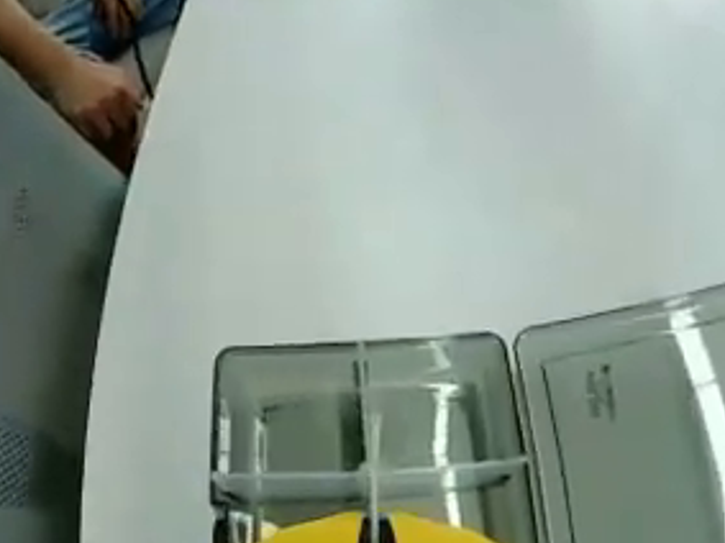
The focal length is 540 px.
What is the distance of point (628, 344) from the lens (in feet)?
0.668

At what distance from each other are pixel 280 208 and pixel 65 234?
0.130 m

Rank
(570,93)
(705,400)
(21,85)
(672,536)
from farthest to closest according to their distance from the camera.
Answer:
(570,93)
(21,85)
(705,400)
(672,536)

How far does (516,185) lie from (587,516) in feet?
0.657

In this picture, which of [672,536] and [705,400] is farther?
[705,400]

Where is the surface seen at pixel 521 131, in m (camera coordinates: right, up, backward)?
(0.105, 0.092, -0.339)

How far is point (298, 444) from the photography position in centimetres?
23.2

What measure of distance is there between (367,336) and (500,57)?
0.830ft

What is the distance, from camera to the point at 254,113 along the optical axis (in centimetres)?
35.0

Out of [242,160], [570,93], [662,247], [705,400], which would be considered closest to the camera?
[705,400]

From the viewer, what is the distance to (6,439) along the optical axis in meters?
0.220

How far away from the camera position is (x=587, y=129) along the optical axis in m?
0.343

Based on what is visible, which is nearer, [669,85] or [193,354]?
[193,354]

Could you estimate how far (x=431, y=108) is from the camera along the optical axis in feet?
1.150

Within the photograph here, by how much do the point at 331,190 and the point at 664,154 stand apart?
9.21 inches

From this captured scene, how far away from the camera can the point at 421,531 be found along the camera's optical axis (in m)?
0.100

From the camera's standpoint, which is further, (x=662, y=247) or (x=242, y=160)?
(x=242, y=160)

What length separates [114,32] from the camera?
2.936 feet

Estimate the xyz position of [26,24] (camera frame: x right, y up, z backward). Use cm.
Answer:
(-49.8, 37.0, -63.0)

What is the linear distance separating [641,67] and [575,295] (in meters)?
0.247

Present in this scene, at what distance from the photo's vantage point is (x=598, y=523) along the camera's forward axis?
17.1 centimetres

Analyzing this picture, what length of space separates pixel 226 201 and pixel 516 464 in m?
0.216

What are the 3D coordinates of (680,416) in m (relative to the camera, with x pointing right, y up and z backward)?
(0.126, -0.057, -0.183)
